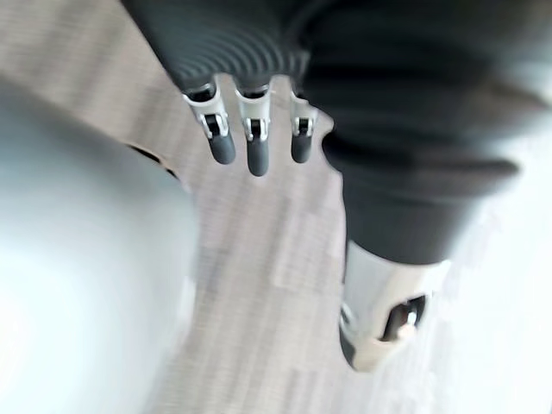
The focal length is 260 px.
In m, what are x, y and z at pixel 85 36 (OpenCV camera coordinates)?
(-0.378, -0.339, 0.500)

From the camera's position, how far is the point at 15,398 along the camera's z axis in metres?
0.11

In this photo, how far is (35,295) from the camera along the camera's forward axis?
0.12 metres

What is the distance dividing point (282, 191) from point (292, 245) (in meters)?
0.15

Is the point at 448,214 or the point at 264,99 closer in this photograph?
the point at 448,214

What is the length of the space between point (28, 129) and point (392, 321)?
0.19 meters

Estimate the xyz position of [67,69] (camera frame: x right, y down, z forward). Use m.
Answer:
(-0.400, -0.267, 0.485)

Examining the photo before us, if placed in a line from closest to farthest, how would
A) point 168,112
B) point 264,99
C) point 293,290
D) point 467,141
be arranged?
point 467,141 < point 264,99 < point 168,112 < point 293,290

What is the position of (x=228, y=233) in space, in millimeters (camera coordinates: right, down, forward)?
(-133, 48, 631)

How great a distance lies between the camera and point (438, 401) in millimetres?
1081

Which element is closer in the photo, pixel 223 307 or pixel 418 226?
pixel 418 226

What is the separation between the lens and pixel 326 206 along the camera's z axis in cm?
79.5

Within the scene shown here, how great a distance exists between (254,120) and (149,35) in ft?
0.32

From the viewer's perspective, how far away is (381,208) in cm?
7.0

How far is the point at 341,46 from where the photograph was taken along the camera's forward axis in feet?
0.18

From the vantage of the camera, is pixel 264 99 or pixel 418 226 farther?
pixel 264 99

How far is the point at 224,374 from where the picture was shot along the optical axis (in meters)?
0.61

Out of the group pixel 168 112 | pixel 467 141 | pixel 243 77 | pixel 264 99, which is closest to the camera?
pixel 467 141

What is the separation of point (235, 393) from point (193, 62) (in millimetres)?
733

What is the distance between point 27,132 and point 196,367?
0.59 meters

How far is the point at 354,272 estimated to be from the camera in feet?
0.27

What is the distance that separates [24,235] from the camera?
0.394 ft

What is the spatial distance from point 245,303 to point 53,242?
1.835ft
